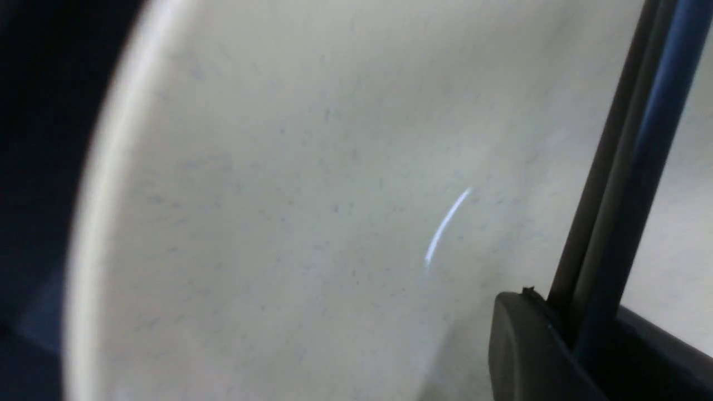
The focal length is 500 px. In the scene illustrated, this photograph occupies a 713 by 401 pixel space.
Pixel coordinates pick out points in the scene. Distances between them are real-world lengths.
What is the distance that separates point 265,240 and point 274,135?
0.89 inches

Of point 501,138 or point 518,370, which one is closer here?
point 518,370

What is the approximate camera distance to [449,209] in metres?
0.144

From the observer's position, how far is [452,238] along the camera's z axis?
14.6 centimetres

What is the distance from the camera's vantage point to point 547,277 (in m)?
0.154

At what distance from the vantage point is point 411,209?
0.136 meters

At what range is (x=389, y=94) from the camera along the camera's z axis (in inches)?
4.49

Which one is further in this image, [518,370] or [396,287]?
[396,287]

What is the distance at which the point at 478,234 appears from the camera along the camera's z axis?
0.148m

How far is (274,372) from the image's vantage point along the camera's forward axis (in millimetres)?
113

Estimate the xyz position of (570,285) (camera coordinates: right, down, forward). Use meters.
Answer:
(0.042, 0.016, 0.100)

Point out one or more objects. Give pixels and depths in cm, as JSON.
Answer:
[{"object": "chopsticks", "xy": [629, 166], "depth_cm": 8.6}]

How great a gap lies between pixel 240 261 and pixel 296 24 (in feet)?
0.149

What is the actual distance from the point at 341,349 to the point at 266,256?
1.55 inches

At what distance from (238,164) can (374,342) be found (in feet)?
0.230

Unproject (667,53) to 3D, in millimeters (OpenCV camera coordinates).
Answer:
(48, -24, 79)

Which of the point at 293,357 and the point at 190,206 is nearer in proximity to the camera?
the point at 190,206

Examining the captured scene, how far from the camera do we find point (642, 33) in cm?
8.4
